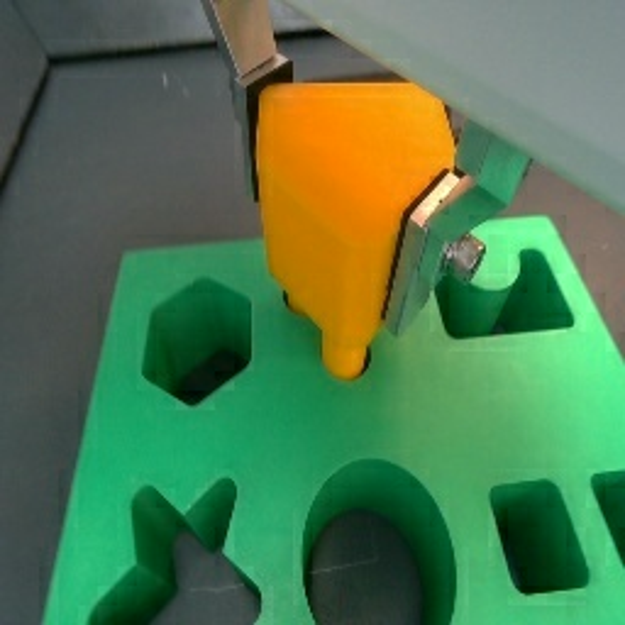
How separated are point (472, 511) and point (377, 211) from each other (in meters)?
0.090

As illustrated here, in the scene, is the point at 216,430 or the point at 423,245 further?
the point at 216,430

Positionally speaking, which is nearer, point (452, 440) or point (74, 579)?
point (74, 579)

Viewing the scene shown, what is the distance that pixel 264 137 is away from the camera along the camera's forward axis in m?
0.128

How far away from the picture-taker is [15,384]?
8.57 inches

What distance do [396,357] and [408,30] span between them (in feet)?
0.369

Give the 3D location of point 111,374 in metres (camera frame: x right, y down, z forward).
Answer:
(-0.084, 0.019, 0.164)

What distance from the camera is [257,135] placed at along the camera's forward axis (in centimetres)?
13.2

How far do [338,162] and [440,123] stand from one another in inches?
1.55

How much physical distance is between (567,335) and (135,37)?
0.436m

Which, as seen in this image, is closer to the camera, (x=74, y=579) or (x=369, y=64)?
(x=74, y=579)

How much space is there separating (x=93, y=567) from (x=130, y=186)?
0.742 feet

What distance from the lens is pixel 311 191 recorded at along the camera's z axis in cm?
11.8

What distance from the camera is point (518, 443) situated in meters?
0.150

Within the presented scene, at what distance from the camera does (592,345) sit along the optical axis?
17.0 centimetres

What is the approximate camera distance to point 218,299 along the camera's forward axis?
196 millimetres

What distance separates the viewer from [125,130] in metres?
0.330

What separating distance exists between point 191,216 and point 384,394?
0.606 ft

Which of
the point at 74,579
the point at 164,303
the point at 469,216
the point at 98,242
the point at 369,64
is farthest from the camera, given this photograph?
the point at 369,64

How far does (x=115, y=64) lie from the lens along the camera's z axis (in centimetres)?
38.4

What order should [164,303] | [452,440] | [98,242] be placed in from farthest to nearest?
[98,242], [164,303], [452,440]

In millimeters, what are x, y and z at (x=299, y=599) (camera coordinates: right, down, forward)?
(-2, 70, 125)

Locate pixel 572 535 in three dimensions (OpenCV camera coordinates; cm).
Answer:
(9.6, 5.9, 13.6)
